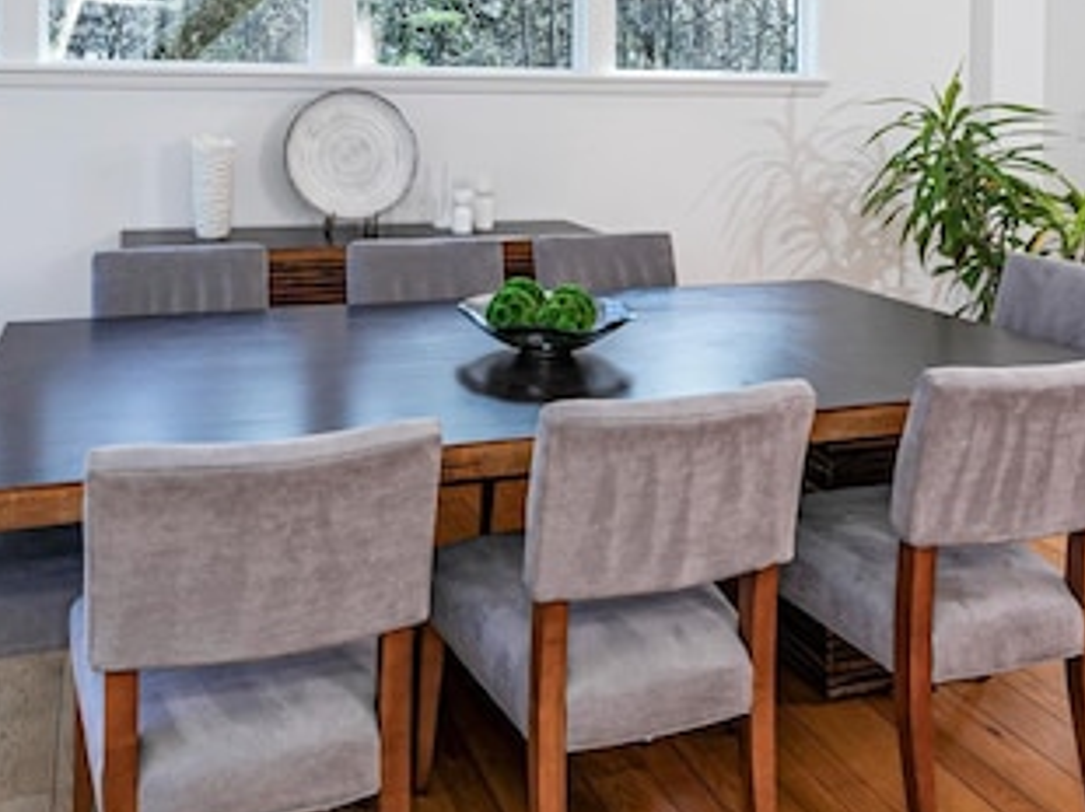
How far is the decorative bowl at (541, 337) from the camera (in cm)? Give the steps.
Edges: (460, 311), (633, 317)
True size ≈ 34.8 cm
Apparent size = √((633 − 460)² + (317 − 311)²) = 173 px
Focal length ≈ 1180 px
Depth = focal length × true size ÷ apparent size = 1180 × 34.8 ÷ 173 = 237.4 cm
